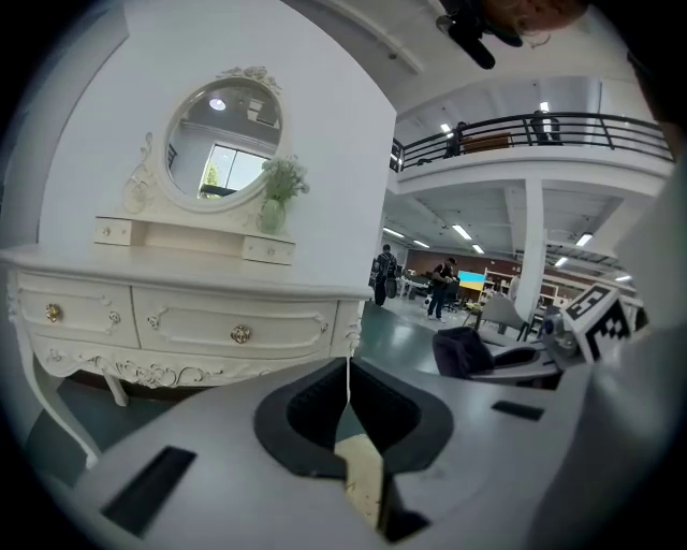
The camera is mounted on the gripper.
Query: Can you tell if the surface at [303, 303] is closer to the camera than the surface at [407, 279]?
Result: yes
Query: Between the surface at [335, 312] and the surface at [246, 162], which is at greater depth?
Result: The surface at [246, 162] is further away.
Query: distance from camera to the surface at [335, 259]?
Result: Looks like 83.5 cm.
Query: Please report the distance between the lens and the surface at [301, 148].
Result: Depth: 60.7 cm.
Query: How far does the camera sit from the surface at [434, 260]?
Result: It's 576.6 cm away.
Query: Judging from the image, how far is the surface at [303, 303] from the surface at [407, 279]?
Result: Somewhere around 622.7 cm.
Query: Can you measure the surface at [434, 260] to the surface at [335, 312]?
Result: Roughly 645.7 cm in a straight line.
